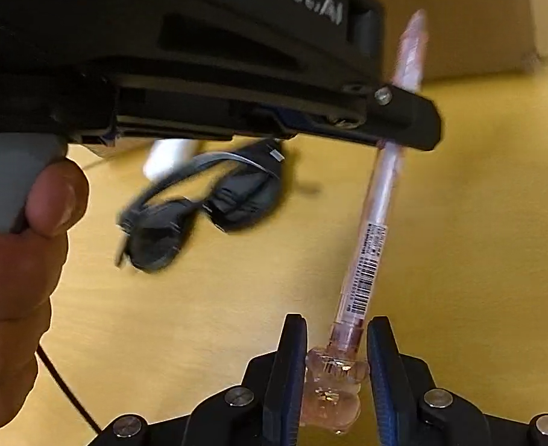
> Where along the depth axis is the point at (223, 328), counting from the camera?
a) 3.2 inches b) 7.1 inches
b) 7.1 inches
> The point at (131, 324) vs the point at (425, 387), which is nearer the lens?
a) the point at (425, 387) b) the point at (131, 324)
a) the point at (425, 387)
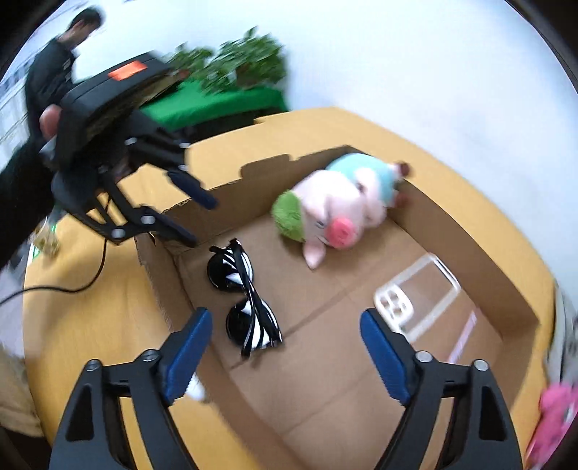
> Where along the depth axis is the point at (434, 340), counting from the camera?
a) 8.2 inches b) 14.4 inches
a) 8.2 inches
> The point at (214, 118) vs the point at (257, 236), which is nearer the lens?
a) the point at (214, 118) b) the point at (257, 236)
b) the point at (257, 236)
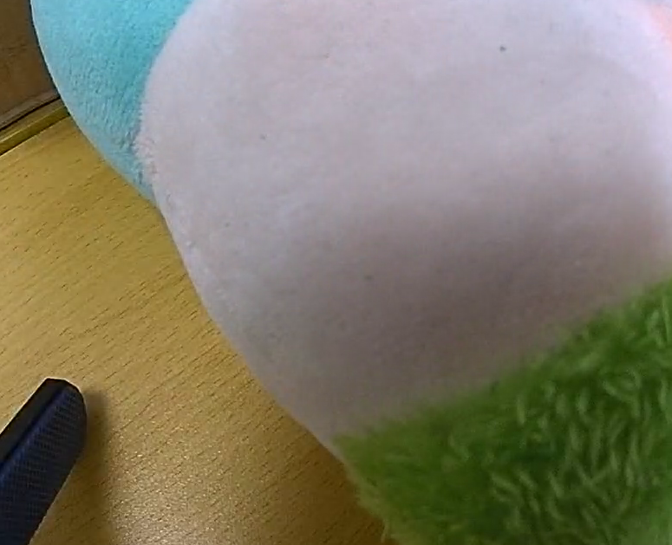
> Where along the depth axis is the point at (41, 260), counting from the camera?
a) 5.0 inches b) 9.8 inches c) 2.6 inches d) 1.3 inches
a) 5.0 inches
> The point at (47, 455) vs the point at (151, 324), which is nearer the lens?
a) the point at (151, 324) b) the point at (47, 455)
b) the point at (47, 455)
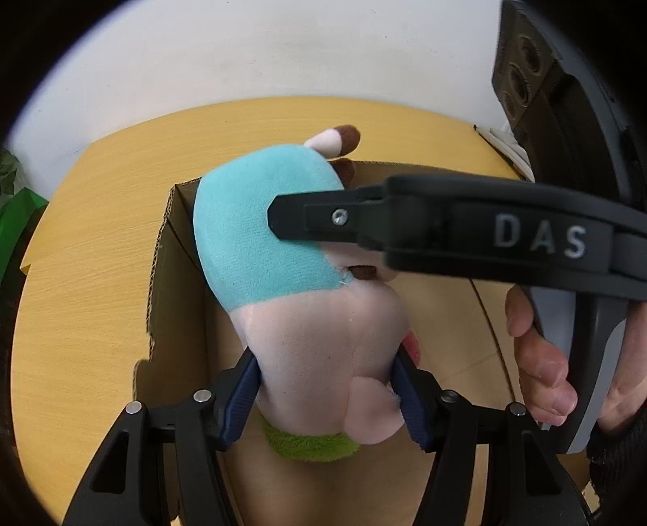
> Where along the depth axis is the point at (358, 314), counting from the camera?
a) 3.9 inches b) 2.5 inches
a) 3.9 inches
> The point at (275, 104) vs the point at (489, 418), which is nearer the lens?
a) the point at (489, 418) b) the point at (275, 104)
a) the point at (489, 418)
